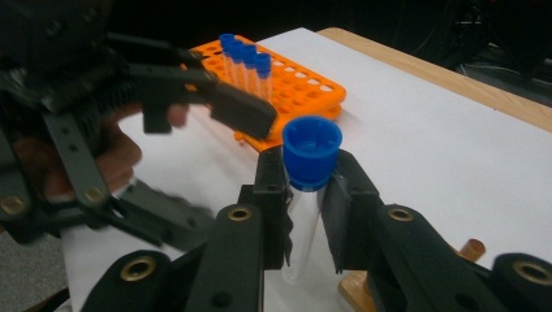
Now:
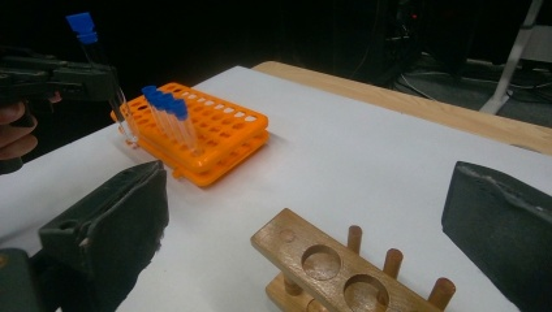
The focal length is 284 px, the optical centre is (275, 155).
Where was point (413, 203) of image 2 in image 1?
[508, 217]
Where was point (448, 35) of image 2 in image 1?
[530, 26]
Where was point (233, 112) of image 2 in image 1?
[306, 78]
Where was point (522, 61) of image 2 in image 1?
out of view
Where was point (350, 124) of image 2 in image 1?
[432, 112]
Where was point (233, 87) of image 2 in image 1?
[298, 50]
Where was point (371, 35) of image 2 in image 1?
[441, 15]
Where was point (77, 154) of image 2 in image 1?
hidden
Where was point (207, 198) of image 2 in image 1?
hidden
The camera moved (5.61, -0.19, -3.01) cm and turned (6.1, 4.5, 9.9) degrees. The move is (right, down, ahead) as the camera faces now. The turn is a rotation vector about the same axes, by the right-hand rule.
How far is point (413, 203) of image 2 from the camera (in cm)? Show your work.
Same point in image 1: (508, 217)
Lens distortion: small
Corrected for the turn = (508, 217) rotated by (-6.1, -4.5, -9.9) degrees = (486, 207)
Disparity in x = 486 − 413 = 73 px
Pixels from centre = 486 − 275 = 211 px
Depth = (focal length × move right − pixels from centre × move ahead) ÷ disparity = (284 × 5.61 − 211 × (-3.01)) ÷ 73 = (1593.24 − (-635.11)) ÷ 73 = 2228.35 ÷ 73 = 30.5 cm
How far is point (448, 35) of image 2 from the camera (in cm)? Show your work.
Same point in image 1: (530, 26)
Lens distortion: small
Corrected for the turn = (530, 26) rotated by (-6.1, -4.5, -9.9) degrees = (462, 32)
Disparity in x = 462 − 448 = 14 px
Pixels from centre = 462 − 275 = 187 px
Depth = (focal length × move right − pixels from centre × move ahead) ÷ disparity = (284 × 5.61 − 187 × (-3.01)) ÷ 14 = (1593.24 − (-562.87)) ÷ 14 = 2156.11 ÷ 14 = 154.0 cm
